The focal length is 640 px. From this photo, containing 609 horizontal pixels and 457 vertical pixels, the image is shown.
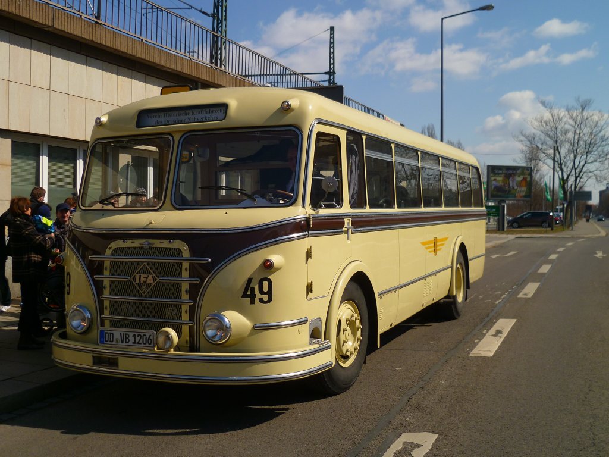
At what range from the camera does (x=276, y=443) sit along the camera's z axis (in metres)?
4.74

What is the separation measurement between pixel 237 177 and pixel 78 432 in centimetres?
245

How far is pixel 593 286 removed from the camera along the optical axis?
14.8 m

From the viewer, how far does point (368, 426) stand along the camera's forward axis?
5.06 meters

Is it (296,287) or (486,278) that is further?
(486,278)

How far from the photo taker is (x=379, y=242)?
681 centimetres

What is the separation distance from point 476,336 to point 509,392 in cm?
287

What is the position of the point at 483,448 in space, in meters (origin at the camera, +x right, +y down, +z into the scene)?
(1.27, 1.57, 4.56)

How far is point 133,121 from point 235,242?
72.3 inches

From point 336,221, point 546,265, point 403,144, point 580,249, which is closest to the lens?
point 336,221

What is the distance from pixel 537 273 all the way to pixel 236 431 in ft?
48.7

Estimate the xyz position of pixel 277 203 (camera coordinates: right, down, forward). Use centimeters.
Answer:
(-23, -21, 539)

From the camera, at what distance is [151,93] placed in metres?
13.2

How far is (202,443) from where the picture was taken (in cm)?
478

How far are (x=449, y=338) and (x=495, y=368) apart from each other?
1846 millimetres

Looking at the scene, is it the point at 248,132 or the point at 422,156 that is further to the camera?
the point at 422,156

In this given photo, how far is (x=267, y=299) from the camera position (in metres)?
5.01

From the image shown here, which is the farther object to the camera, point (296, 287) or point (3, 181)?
point (3, 181)

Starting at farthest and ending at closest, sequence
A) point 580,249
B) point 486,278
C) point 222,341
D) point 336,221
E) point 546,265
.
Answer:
1. point 580,249
2. point 546,265
3. point 486,278
4. point 336,221
5. point 222,341

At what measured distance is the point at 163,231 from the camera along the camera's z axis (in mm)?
5180

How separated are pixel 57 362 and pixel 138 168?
1892 millimetres

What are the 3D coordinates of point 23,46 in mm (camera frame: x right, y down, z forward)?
(-4493, -2905, 10266)

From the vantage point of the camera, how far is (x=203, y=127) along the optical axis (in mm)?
5656
